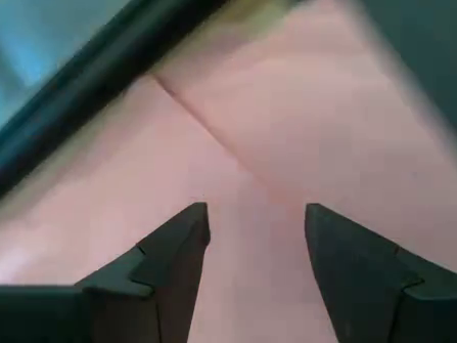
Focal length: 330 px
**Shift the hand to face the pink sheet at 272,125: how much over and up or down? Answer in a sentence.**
Relative to where the gripper currently aims, the pink sheet at 272,125 lies 0.009 m right and 0.025 m up.

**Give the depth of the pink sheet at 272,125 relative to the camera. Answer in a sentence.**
From the viewpoint of this photo, the pink sheet at 272,125 is 0.128 m away.

